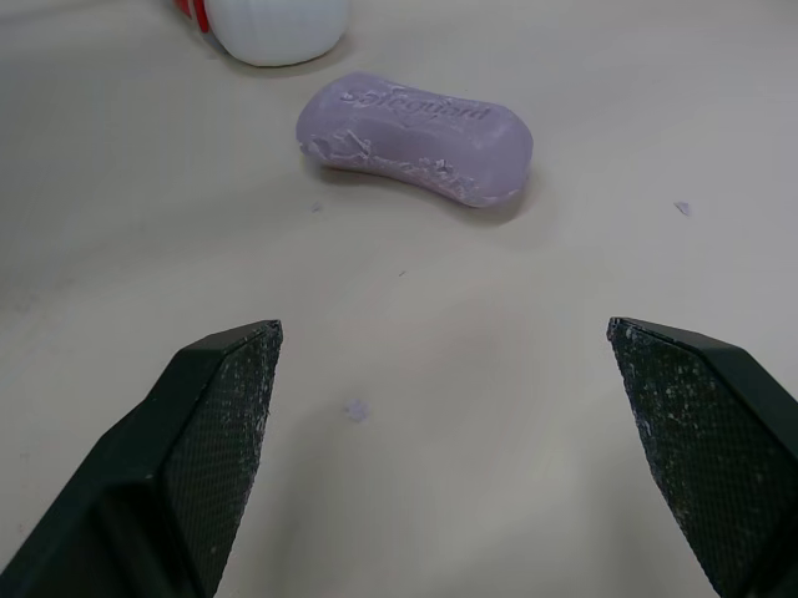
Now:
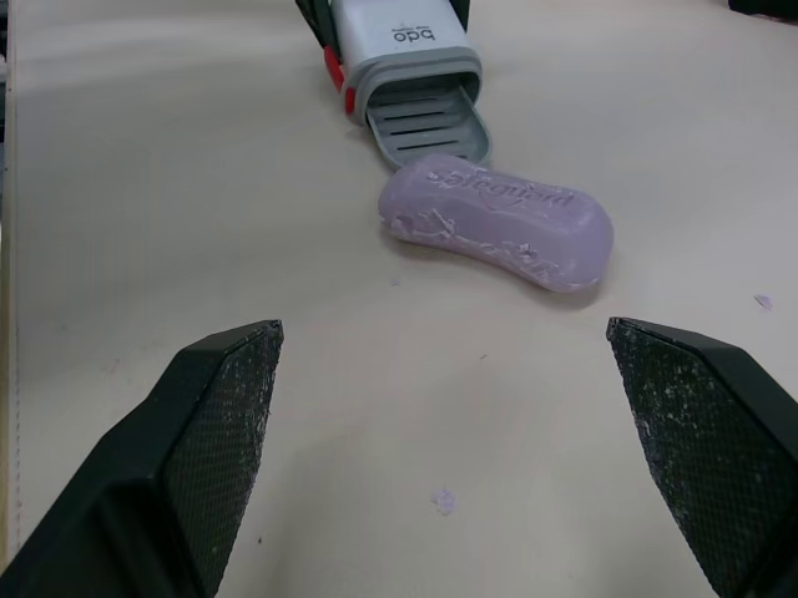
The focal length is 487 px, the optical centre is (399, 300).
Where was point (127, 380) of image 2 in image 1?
[40, 319]
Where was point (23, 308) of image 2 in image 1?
out of view
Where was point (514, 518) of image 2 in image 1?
[424, 422]
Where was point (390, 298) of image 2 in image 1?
[312, 225]
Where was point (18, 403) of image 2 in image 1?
out of view
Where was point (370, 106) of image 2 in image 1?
moved
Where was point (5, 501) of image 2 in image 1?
out of view
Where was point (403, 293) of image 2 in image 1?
[325, 219]
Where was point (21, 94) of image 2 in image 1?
out of view
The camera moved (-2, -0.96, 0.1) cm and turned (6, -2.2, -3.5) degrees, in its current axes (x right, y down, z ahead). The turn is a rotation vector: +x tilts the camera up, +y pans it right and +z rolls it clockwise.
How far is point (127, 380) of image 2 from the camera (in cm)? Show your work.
Match in image 1: (40, 319)
Lens distortion: small
Without the rotation = (40, 319) rotated by (-6, 2.2, 3.5) degrees = (64, 348)
Disparity in x = 64 - 127 = -63 px
Pixels from centre = 64 - 399 = -335 px
Depth = (focal length * move right - pixels from centre * move ahead) / disparity = (487 * (-2) - (-335) * 0.1) / (-63) = (-974 - (-33.5)) / (-63) = -940.5 / (-63) = 14.9 cm
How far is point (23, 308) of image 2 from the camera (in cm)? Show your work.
Match in image 1: out of view, so can't triangulate
Depth by eye ≈ 16.1 cm
